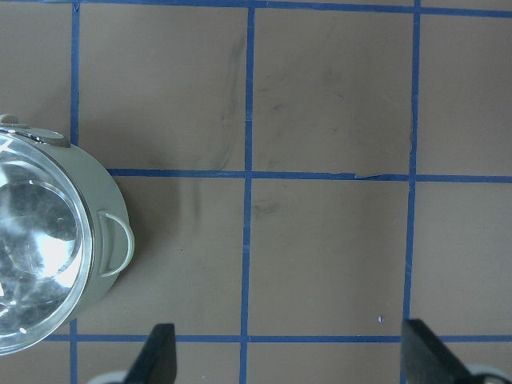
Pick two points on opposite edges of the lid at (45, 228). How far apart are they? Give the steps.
True size ≈ 18.9 cm
Endpoints: (45, 335), (46, 154)
Apparent size = √((46 − 45)² + (335 − 154)²) = 181 px
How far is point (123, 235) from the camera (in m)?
0.449
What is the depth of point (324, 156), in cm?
52.9
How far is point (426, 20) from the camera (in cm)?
52.5
